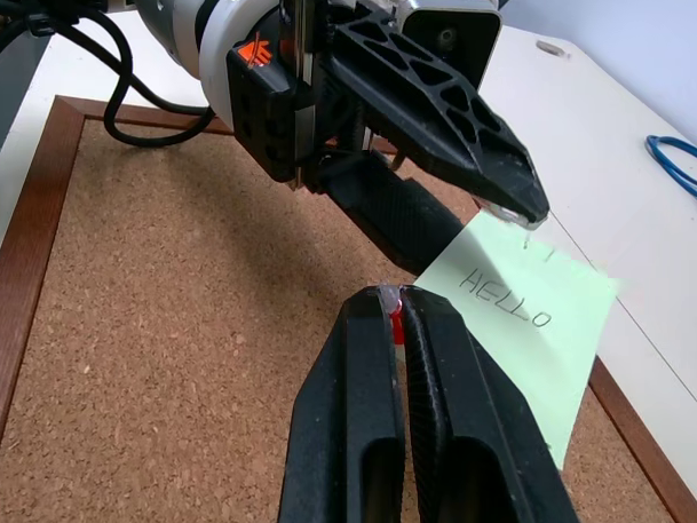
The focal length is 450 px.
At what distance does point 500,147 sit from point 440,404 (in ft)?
0.26

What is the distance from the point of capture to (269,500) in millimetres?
155

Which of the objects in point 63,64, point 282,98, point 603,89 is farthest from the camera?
point 603,89

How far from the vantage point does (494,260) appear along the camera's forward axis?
135 mm

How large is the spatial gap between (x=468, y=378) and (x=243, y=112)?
0.12 meters

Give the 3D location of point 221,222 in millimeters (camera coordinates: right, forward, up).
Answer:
(-68, 240, 21)

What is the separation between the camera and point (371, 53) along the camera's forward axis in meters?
0.12

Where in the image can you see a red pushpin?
(395, 317)

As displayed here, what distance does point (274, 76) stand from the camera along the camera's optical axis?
13.5 cm

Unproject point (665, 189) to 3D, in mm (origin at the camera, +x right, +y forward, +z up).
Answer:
(346, 489, 79)

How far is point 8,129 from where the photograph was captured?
0.843ft

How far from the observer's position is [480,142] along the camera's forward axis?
11.6cm

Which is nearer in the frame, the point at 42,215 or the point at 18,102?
the point at 42,215

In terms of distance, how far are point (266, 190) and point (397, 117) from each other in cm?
16.1

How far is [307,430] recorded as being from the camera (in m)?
0.06

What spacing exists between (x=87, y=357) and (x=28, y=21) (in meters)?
0.15

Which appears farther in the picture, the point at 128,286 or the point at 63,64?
the point at 63,64

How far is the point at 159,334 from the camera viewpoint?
185 millimetres
